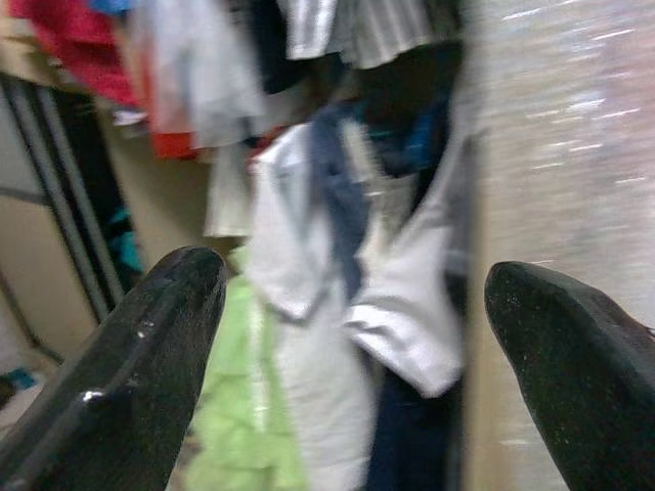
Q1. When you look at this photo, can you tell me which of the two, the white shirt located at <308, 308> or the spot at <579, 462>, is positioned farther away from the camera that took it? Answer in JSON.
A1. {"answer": "white shirt located at <308, 308>"}

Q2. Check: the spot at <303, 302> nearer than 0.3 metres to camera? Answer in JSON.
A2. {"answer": false}

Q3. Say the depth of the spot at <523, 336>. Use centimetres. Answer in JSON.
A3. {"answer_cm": 8.7}

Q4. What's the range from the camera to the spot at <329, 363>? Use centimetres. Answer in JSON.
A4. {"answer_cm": 56.7}

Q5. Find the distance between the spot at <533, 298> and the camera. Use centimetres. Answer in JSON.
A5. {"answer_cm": 8.3}

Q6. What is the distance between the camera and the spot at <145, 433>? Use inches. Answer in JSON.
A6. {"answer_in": 2.5}

